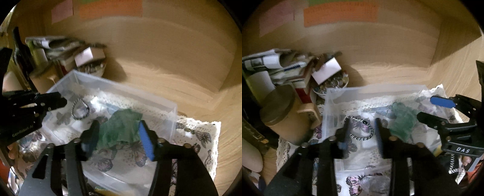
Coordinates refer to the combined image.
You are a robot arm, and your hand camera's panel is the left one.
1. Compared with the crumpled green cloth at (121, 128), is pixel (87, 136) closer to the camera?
Yes
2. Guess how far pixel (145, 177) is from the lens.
~11.9 centimetres
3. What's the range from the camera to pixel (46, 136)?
~16.9 centimetres
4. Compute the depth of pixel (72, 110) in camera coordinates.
~22.3 centimetres
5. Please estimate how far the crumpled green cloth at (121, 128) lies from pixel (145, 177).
~10.8 centimetres
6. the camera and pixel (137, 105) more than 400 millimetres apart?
No
